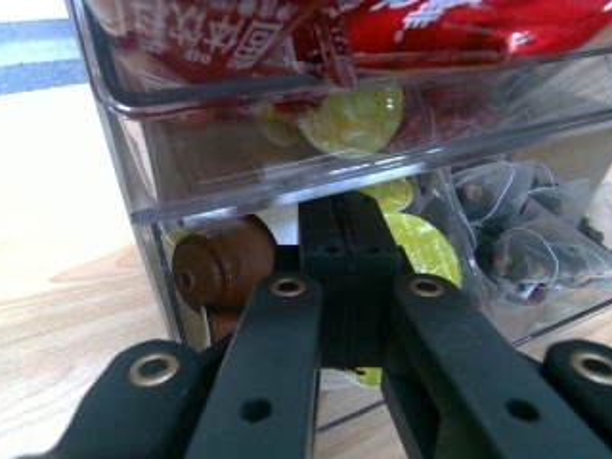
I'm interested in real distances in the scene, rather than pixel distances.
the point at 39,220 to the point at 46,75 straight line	56.5 in
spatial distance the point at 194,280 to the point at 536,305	6.9 in
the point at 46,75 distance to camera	55.6 in
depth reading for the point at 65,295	9.9 in
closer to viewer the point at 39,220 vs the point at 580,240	The point at 580,240
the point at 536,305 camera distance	8.6 in
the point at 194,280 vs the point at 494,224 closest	The point at 194,280
